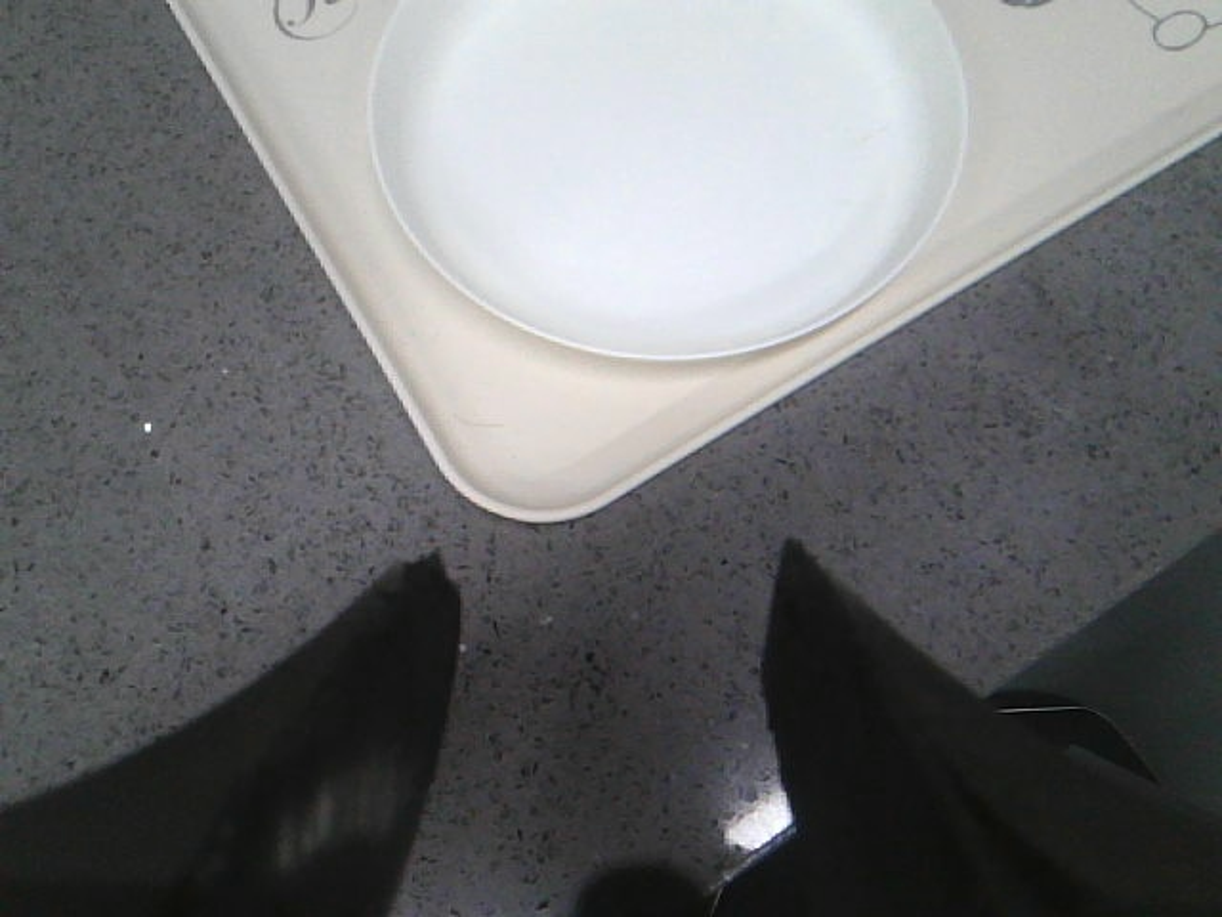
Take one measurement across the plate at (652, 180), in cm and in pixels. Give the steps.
Real span ~ 17.5 cm
Edges: (380, 179), (955, 179)
Span in pixels = 955 - 380 = 575 px
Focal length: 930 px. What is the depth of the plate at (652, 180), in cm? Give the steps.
Distance from the camera = focal length * real span / span in pixels = 930 * 17.5 / 575 = 28.3 cm
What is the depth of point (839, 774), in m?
0.097
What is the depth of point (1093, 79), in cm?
31.5
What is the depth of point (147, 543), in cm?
26.4
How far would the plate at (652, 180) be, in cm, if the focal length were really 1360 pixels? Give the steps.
Distance from the camera = focal length * real span / span in pixels = 1360 * 17.5 / 575 = 41.4 cm
